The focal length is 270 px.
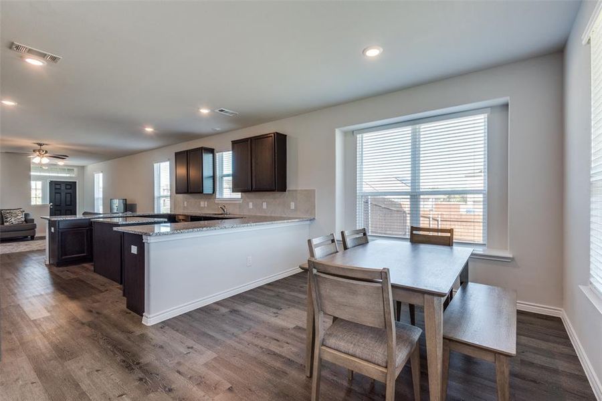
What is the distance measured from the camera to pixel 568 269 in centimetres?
235

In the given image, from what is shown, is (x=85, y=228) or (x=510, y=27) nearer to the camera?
(x=510, y=27)

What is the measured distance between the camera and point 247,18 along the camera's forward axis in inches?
81.8

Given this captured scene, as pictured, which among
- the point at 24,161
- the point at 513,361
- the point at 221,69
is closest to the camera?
the point at 513,361

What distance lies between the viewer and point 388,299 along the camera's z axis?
118cm

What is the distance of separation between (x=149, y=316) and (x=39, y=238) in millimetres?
8464

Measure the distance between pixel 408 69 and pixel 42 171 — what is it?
1227 centimetres

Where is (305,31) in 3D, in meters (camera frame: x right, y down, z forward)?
(0.04, -1.43, 2.25)

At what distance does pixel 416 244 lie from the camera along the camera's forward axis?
266 centimetres

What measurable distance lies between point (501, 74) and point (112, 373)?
4.36 metres

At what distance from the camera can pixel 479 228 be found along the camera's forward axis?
316cm

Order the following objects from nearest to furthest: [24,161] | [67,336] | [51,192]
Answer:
[67,336]
[24,161]
[51,192]

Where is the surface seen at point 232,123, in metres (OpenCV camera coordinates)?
(-1.28, -1.43, 4.98)

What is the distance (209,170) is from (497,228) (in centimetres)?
514

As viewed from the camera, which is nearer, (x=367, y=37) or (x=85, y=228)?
(x=367, y=37)

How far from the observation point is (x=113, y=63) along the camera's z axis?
107 inches

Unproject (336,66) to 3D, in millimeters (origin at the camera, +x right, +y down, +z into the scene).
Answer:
(375, -1430, 2842)

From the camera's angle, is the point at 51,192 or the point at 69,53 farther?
the point at 51,192

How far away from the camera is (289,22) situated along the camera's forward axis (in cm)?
214

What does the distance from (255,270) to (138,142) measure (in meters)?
5.00

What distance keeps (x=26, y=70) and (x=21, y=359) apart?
280 centimetres

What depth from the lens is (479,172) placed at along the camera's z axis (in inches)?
123

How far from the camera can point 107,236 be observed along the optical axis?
12.8ft
